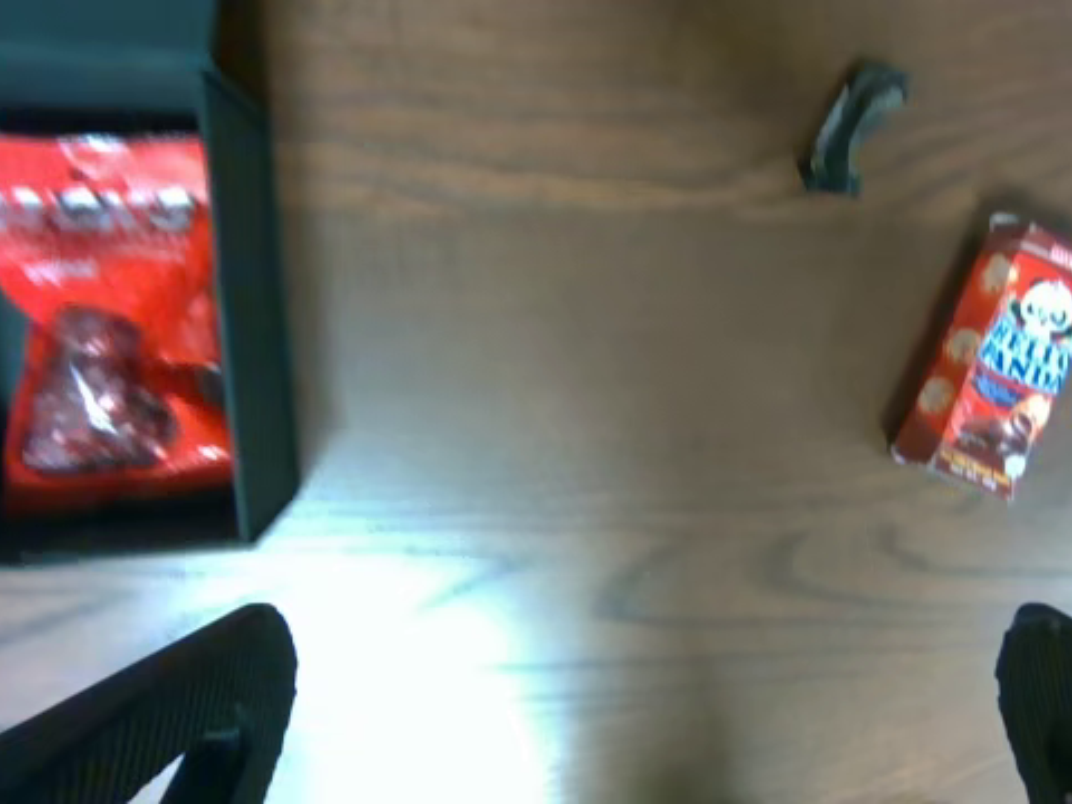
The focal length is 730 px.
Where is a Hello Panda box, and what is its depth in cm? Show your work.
Location: (1023, 313)
Edge pixels: (951, 474), (1057, 238)
Size in the image = sqrt((1057 - 951)**2 + (474 - 238)**2) = 259 px
Actual size ~ 13.9 cm
Depth = focal length * actual size / size in the image = 730 * 13.9 / 259 = 39.2 cm
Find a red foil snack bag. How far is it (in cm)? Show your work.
Location: (77, 213)
Edge pixels: (67, 139), (101, 503)
Size in the image = sqrt((101 - 67)**2 + (503 - 139)**2) = 366 px
Actual size ~ 14.9 cm
Depth = focal length * actual size / size in the image = 730 * 14.9 / 366 = 29.7 cm
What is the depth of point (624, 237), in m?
0.381
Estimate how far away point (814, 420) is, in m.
0.419
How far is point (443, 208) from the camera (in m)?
0.359
